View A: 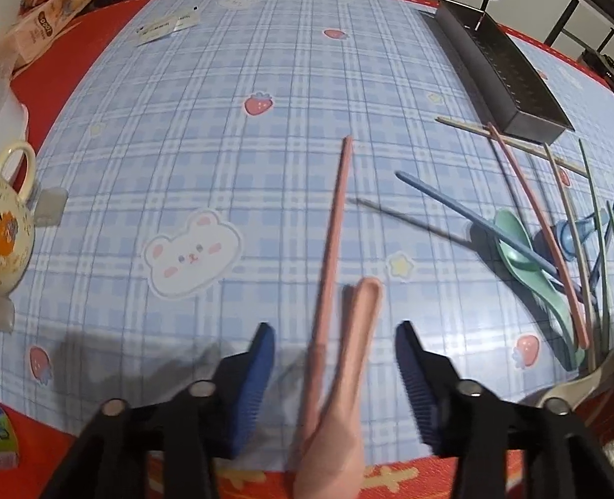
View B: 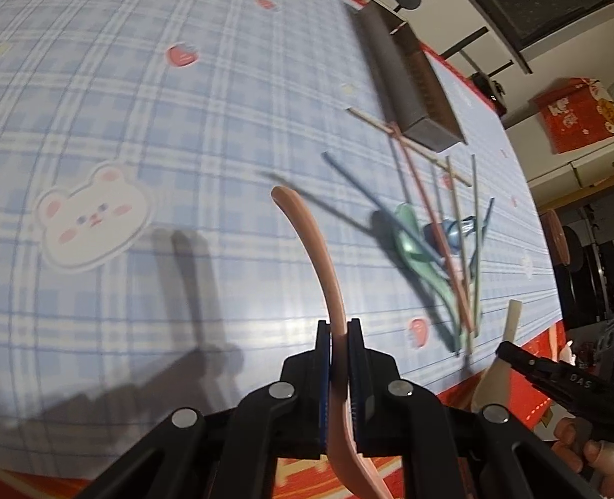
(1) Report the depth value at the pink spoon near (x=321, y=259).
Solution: 11.6 cm
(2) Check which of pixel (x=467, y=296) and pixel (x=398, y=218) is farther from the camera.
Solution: Pixel (x=467, y=296)
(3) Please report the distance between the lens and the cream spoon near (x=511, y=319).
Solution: 26.3 cm
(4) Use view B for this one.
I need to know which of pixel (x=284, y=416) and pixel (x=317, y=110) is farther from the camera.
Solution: Pixel (x=317, y=110)
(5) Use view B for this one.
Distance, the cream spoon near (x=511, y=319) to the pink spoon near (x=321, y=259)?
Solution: 26.1 cm
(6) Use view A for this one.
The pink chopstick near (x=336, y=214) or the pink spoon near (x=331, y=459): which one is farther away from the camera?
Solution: The pink chopstick
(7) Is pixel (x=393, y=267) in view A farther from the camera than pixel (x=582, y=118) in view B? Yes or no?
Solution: No
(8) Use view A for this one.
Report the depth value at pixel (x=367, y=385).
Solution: 16.6 cm
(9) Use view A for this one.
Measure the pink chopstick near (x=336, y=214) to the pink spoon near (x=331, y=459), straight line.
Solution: 15.1 cm
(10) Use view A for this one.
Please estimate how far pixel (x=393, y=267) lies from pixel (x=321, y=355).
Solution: 7.3 cm
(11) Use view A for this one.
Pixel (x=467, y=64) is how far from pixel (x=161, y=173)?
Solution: 36.4 cm
